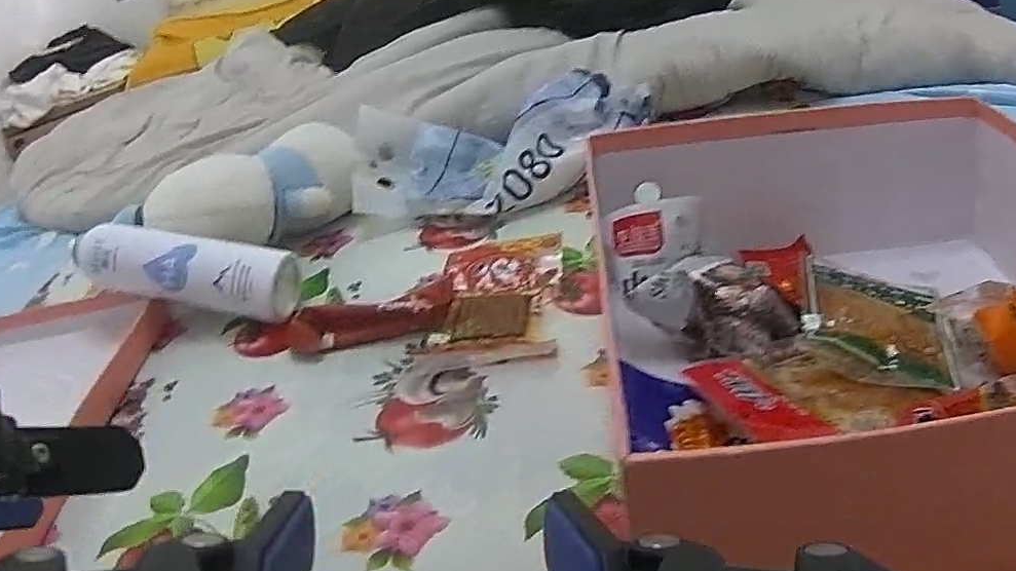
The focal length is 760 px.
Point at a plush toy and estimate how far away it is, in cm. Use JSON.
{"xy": [275, 193], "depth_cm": 70.6}
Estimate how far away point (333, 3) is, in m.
1.336
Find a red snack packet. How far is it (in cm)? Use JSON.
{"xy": [755, 411], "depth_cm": 34.3}
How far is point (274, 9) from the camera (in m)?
1.888
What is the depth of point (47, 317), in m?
0.704
